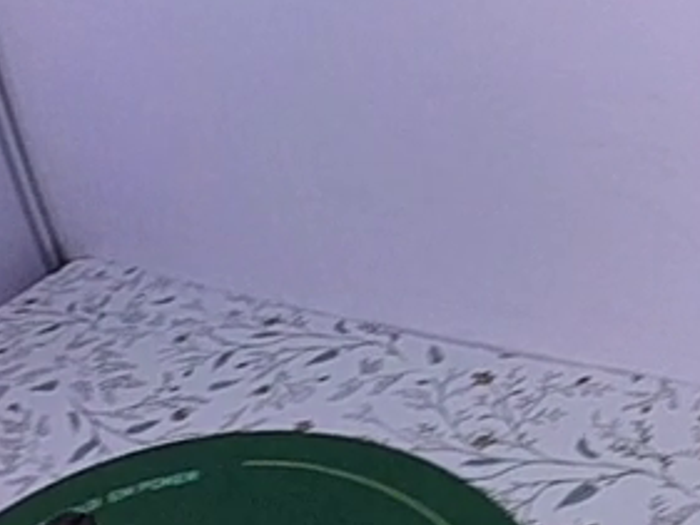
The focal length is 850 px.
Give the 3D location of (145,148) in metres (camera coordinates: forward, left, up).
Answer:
(0.856, 0.212, 0.113)

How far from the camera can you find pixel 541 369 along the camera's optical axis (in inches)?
25.62

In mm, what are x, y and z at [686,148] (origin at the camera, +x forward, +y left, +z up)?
(499, -210, 69)

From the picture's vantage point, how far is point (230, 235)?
32.82 inches

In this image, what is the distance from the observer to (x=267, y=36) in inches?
26.45

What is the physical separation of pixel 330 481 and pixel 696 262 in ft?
0.970

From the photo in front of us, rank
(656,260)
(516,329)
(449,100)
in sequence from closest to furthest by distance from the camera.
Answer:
(656,260) → (449,100) → (516,329)

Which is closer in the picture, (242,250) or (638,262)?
(638,262)

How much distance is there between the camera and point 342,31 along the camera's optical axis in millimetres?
622

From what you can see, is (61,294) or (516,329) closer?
(516,329)

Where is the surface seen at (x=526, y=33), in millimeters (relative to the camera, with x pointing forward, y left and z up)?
(528, -114, 148)

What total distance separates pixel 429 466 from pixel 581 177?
22.6 centimetres

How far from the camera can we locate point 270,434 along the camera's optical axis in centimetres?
66.0

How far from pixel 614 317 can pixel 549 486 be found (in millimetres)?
139

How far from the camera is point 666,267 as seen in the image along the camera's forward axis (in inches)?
21.73

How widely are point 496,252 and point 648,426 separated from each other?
175 mm

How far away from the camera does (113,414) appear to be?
732 millimetres

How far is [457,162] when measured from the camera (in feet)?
2.029

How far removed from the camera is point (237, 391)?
2.373ft

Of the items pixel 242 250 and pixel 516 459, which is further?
pixel 242 250

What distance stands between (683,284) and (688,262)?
0.019 metres

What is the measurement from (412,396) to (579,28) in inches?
12.29

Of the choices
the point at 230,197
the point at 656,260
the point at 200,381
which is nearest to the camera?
the point at 656,260
